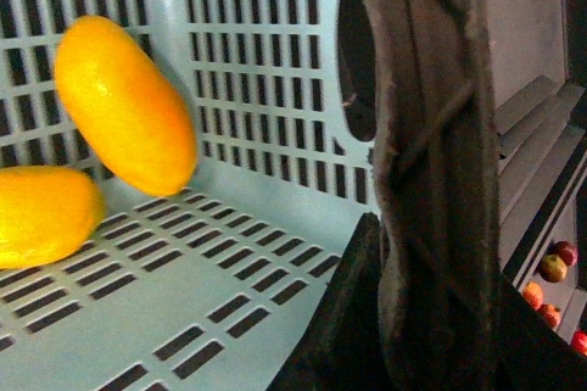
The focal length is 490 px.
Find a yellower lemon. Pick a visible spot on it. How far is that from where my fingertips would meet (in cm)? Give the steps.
Where the fingertips would meet: pixel (400, 226), depth ≈ 10.2 cm
Yellower lemon: pixel (22, 216), depth ≈ 25.3 cm
Forward = object depth − fingertip depth = 25.3 − 10.2 = 15.1 cm
Right of the fingertips ≈ -18.5 cm
Down from the fingertips ≈ 2.7 cm
Distance = √(forward² + right² + down²) = √(15.1² + (-18.5)² + 2.7²) = 24.0 cm
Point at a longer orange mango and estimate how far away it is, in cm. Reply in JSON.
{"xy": [126, 121], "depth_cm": 27.9}
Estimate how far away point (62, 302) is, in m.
0.240
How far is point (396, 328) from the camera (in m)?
0.069
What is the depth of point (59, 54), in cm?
27.0
